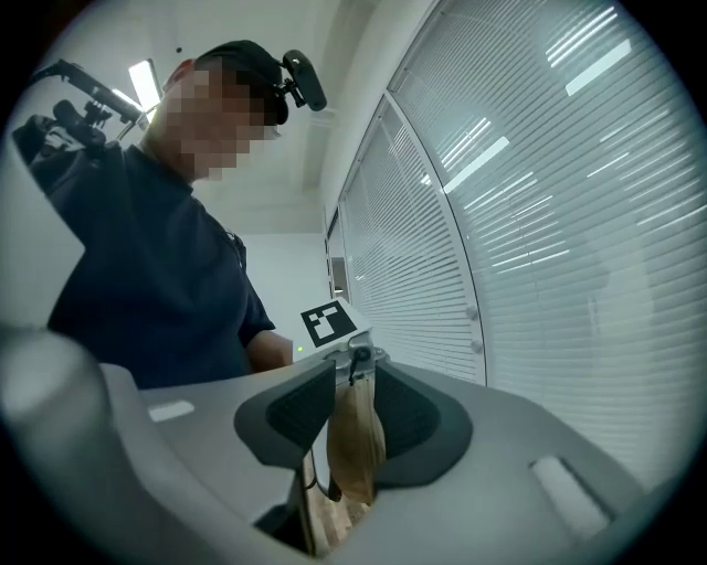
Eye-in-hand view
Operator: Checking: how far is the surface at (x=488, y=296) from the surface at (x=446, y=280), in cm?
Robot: ~15.2 cm
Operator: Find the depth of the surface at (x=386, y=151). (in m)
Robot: Close to 0.776 m.
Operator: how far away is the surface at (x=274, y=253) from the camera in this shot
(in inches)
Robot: About 83.0 in.
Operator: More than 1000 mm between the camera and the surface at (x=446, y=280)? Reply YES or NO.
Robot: NO.
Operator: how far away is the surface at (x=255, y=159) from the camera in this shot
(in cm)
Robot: Estimated at 178.9 cm.
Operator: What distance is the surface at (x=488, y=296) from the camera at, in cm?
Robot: Roughly 36.7 cm from the viewpoint.
